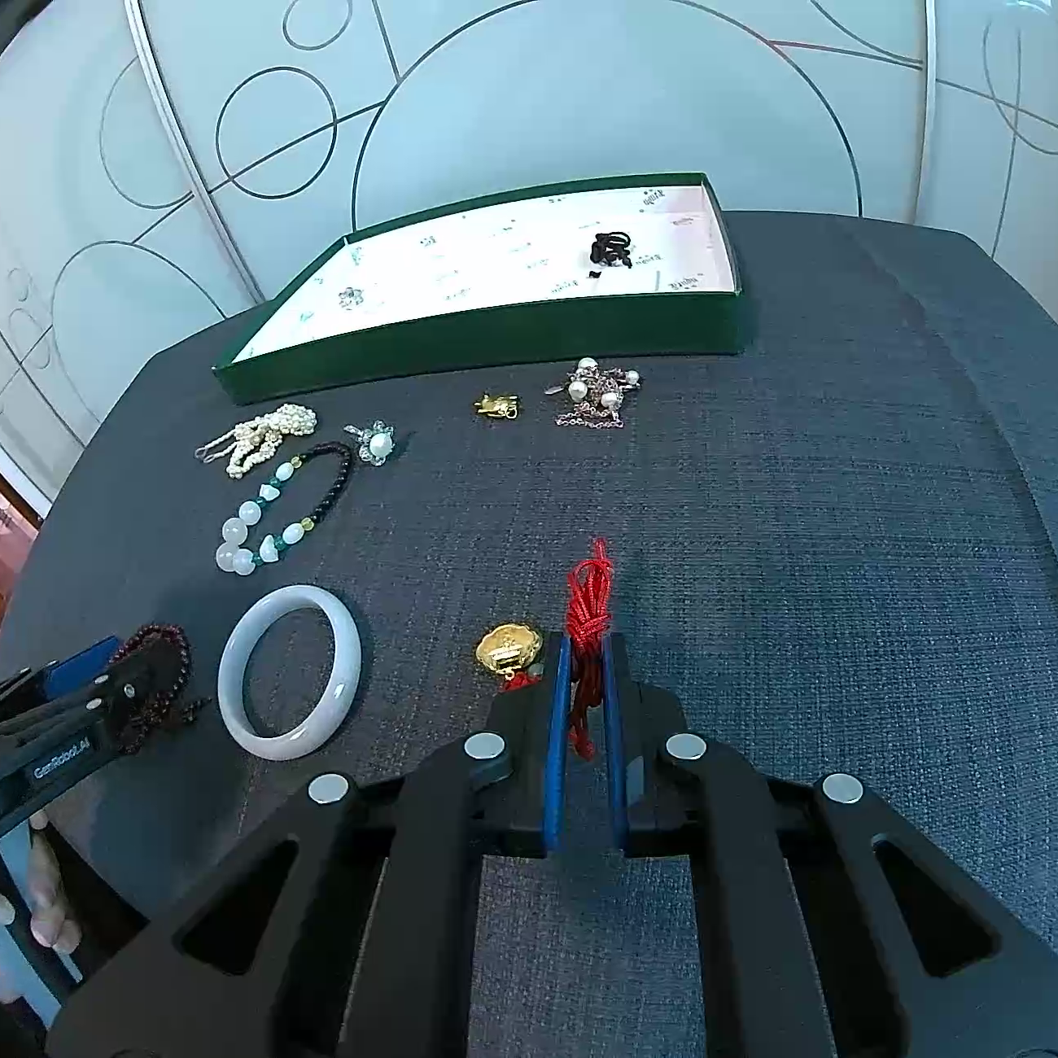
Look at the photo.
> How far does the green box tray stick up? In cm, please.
3.1 cm
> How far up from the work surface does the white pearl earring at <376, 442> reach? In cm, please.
1.5 cm
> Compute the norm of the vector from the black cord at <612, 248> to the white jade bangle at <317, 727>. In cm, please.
30.9 cm
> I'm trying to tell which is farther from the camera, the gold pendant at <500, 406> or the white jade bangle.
the gold pendant
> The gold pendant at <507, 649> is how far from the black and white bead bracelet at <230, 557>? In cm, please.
15.0 cm
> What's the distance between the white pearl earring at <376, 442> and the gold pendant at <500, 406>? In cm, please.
5.9 cm
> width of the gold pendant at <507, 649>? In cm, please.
1.9 cm
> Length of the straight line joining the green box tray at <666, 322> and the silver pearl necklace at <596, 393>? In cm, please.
4.8 cm
